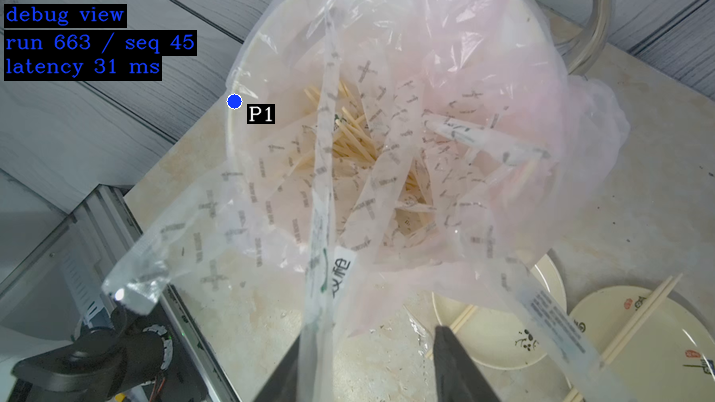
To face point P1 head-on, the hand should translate 0.088 meters left and 0.056 meters up.
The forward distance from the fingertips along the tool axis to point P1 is 0.101 meters.
